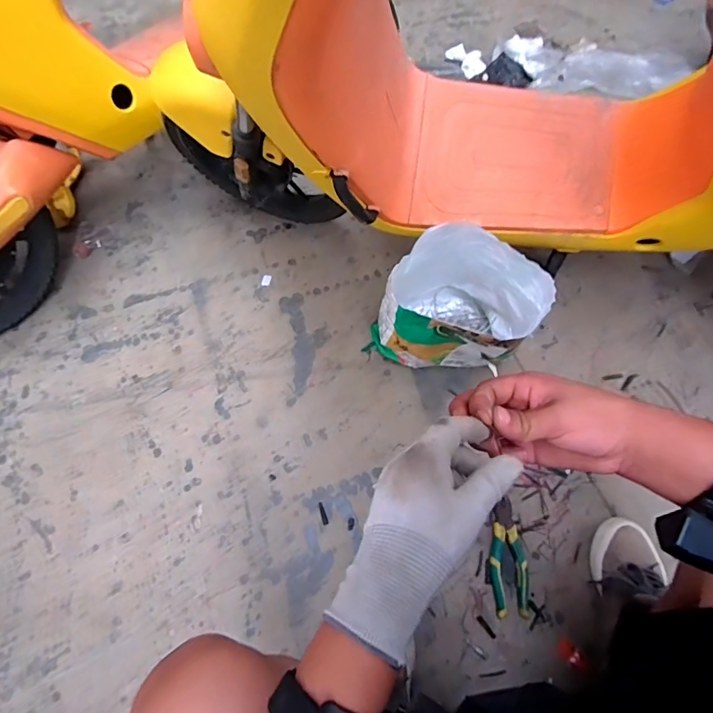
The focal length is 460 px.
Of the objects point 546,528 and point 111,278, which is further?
point 111,278

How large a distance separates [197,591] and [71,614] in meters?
0.198

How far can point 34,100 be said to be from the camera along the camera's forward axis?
76.2 centimetres

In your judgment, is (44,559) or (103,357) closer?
(44,559)

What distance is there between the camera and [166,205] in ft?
3.650

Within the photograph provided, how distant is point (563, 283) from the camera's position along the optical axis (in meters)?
1.000

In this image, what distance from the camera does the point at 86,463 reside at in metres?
0.852

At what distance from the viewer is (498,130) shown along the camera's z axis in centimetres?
79.7

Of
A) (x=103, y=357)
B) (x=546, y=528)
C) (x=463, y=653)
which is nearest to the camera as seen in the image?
(x=463, y=653)

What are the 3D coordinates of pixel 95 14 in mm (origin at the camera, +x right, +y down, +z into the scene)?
(-808, -1059, 1435)

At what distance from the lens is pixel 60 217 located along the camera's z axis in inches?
41.20

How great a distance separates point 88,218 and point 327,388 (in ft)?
2.340

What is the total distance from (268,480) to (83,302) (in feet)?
1.862

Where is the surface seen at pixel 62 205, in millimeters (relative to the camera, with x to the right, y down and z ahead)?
(-671, -345, 1059)

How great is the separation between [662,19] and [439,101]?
1280 millimetres

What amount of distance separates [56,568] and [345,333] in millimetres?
651

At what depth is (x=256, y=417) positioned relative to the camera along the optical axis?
2.888 feet

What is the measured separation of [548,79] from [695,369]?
36.22 inches

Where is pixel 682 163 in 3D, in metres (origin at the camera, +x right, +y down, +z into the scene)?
(0.440, -0.260, 0.625)

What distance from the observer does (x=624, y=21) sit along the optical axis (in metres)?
1.458

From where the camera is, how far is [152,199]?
1.123 m

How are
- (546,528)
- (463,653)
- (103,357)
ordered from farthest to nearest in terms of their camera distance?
(103,357) > (546,528) > (463,653)

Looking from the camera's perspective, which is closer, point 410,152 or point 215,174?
point 410,152
